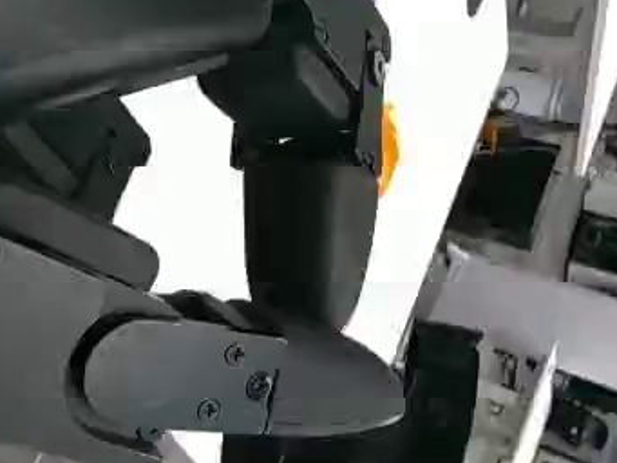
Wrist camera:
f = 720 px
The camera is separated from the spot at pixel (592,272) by 5.0 m.
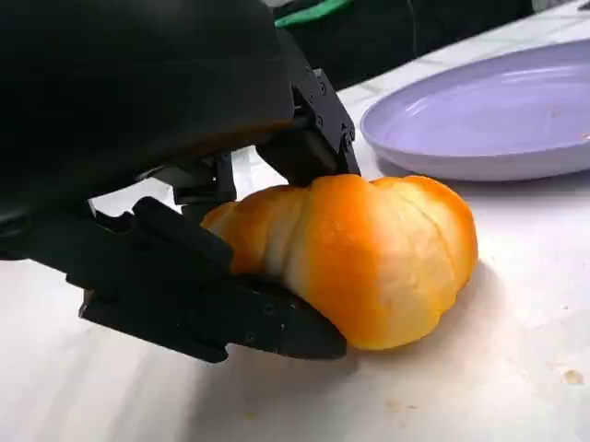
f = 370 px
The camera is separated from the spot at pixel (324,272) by 0.1 m.
